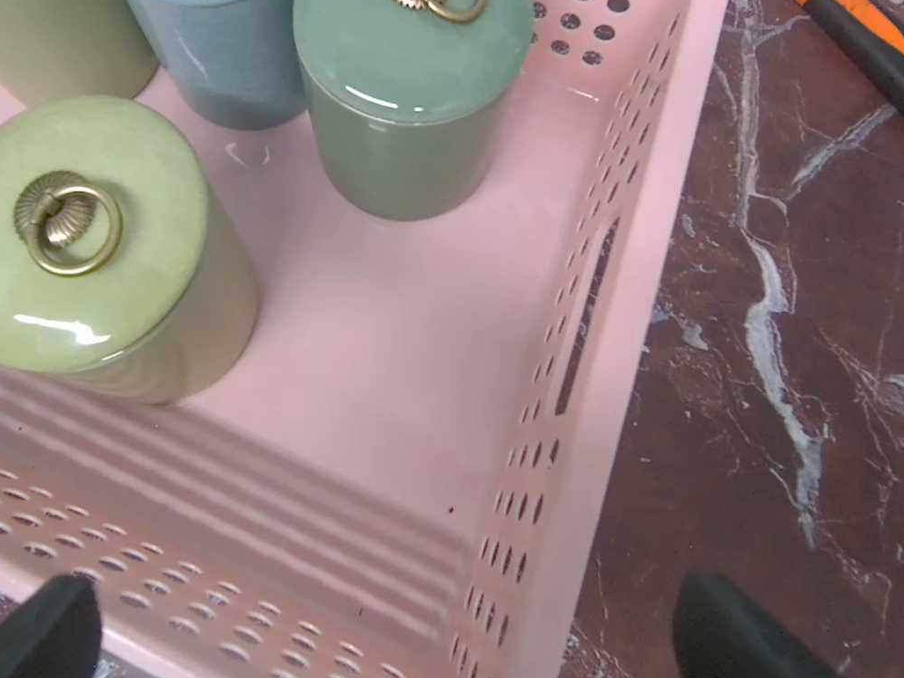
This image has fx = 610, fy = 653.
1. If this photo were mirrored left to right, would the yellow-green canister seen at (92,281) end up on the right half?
yes
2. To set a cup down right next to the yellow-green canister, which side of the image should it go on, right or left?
left
